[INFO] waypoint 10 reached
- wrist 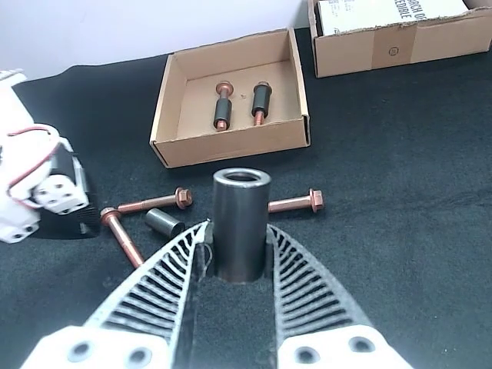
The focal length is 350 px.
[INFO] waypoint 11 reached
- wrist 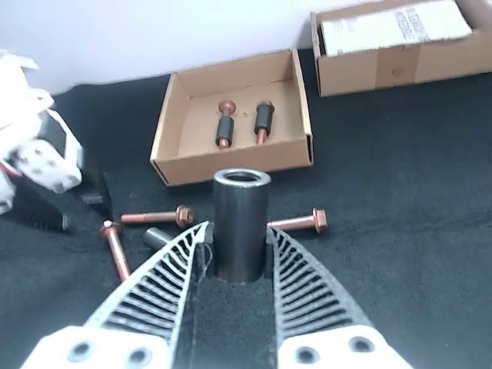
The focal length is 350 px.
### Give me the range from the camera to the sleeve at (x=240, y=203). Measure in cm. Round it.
12 cm

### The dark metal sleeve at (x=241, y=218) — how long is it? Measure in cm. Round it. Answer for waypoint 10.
4 cm

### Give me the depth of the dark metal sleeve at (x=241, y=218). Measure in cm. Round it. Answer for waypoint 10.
12 cm

